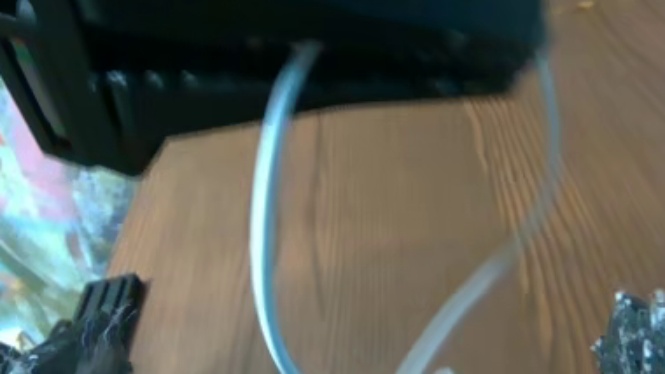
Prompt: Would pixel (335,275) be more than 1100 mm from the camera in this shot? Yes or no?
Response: No.

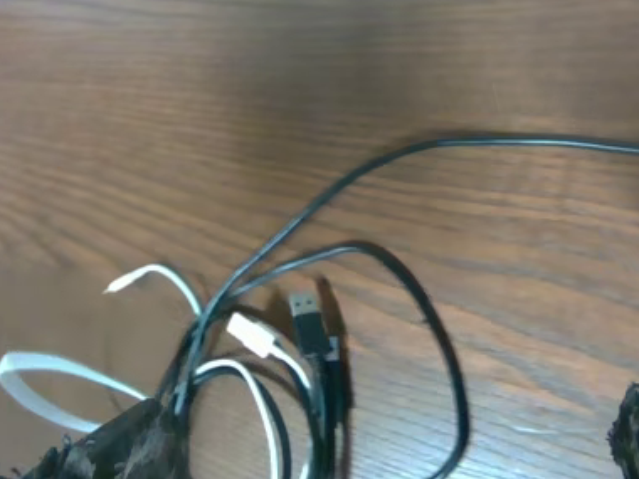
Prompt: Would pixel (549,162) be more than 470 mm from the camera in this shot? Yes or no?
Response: No.

